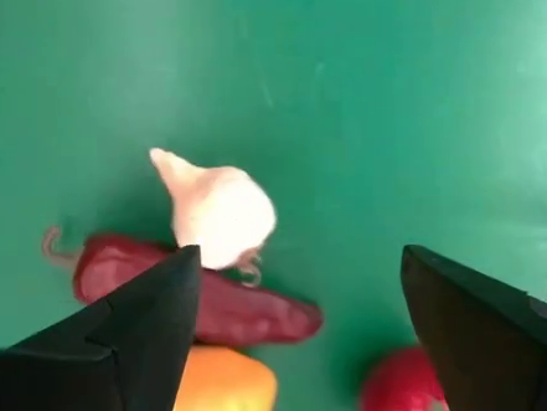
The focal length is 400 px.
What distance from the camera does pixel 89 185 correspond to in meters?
0.201

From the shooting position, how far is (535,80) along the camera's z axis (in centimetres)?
25.1

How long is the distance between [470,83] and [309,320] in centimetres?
16.9

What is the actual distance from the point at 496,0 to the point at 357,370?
0.237 m

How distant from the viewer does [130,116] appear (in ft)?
0.663

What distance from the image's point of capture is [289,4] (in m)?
0.214

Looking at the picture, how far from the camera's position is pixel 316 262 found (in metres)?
0.231

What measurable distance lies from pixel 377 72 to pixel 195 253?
173mm

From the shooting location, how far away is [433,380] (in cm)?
19.6

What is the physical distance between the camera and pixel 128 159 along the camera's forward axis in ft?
0.668

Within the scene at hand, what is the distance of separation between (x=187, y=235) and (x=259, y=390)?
0.083m

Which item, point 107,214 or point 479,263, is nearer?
point 107,214

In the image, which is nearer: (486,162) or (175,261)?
(175,261)

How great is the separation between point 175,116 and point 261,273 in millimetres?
95

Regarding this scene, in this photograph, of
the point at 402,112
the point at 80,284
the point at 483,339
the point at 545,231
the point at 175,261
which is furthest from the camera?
the point at 545,231

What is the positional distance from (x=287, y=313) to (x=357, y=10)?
168 mm

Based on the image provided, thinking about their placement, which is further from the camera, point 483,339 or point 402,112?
point 402,112

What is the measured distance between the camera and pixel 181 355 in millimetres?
90

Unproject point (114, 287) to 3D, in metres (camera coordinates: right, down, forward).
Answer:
(-0.070, 0.036, 0.178)

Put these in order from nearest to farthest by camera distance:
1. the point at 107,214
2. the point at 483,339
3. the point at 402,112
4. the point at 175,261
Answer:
1. the point at 483,339
2. the point at 175,261
3. the point at 107,214
4. the point at 402,112

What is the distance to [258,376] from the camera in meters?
0.199

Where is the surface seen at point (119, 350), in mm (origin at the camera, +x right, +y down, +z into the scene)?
(-23, 22, 61)

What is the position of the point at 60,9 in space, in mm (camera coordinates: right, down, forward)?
(-102, -94, 191)
